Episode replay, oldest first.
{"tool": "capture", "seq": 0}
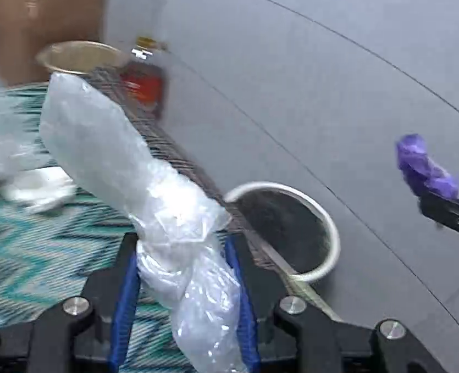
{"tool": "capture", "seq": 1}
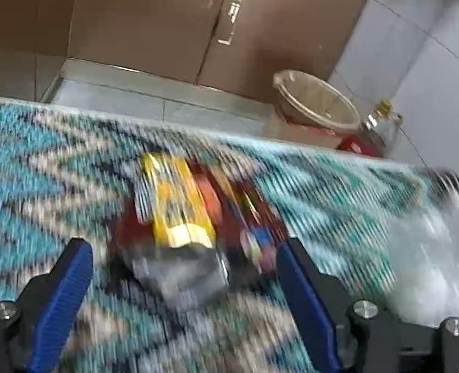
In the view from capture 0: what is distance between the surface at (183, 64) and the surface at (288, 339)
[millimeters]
1072 millimeters
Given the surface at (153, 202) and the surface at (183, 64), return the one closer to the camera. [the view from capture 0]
The surface at (153, 202)
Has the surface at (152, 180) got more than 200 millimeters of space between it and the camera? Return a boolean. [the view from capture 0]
False
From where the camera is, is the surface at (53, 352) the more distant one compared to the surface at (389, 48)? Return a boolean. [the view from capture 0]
False
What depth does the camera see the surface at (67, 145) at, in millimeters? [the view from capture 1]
209 millimeters
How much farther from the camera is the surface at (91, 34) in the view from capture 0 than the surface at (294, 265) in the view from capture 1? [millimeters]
1036 millimeters
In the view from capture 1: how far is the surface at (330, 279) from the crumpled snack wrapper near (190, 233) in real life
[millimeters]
76 millimeters
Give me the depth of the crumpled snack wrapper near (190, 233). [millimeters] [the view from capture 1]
155 millimeters
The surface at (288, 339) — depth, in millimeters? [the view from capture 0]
78 millimeters
